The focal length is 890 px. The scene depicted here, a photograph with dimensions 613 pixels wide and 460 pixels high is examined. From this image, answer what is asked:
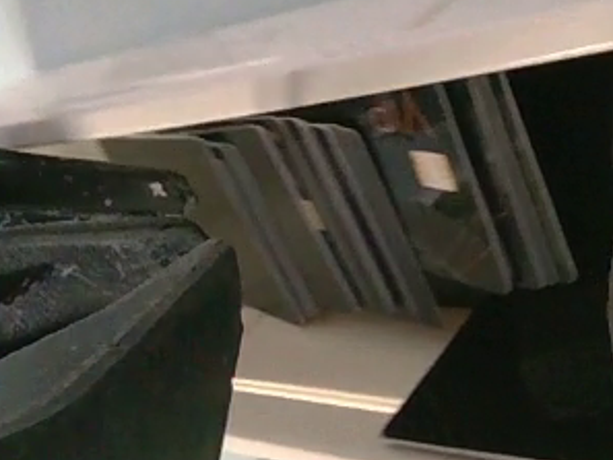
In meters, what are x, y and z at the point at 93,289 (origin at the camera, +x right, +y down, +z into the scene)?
(-0.046, 0.013, 0.204)

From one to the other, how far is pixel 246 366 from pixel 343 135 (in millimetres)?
70

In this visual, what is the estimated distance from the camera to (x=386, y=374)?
206mm

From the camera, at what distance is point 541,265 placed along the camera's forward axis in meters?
0.17

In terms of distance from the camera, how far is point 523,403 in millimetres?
177

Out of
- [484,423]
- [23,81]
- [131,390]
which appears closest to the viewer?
[131,390]

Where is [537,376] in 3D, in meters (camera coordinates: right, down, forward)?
(0.047, 0.030, 0.178)

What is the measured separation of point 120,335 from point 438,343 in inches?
4.52

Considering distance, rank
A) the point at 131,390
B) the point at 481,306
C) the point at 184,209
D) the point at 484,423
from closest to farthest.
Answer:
the point at 131,390, the point at 484,423, the point at 481,306, the point at 184,209

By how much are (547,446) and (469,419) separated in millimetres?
19

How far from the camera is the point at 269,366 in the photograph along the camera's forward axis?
22.4 cm

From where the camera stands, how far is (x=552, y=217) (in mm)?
158

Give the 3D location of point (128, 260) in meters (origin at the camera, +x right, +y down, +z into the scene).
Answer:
(-0.038, 0.006, 0.203)

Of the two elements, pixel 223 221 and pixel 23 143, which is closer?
pixel 23 143

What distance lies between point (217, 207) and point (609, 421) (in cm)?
11.3

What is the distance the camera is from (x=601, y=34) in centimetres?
10.1

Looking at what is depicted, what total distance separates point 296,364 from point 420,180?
0.213 feet

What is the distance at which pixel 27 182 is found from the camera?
0.21 meters

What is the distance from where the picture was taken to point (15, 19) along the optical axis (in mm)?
299

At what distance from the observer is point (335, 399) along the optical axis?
0.21 meters

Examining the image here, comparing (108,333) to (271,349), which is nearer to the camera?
(108,333)

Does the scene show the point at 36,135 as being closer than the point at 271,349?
Yes

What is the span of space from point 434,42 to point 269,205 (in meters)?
0.10
